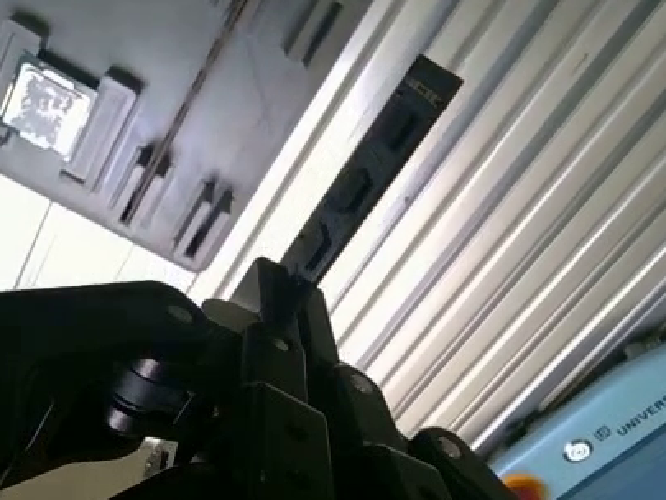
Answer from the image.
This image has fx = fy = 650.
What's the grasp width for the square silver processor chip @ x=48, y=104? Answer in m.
0.037 metres
